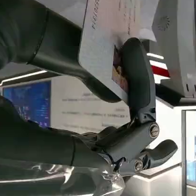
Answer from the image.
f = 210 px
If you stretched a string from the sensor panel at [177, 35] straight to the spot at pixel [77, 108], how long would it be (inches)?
147.6 in
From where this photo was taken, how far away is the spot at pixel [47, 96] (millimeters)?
The spot at pixel [47, 96] sits about 5853 mm away.
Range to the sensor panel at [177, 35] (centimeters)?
116.8 cm.
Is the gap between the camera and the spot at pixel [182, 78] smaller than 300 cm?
Yep.
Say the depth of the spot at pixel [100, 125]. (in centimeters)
Estimated at 410.1 cm.
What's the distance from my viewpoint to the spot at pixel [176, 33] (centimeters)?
The depth is 117.2 cm.
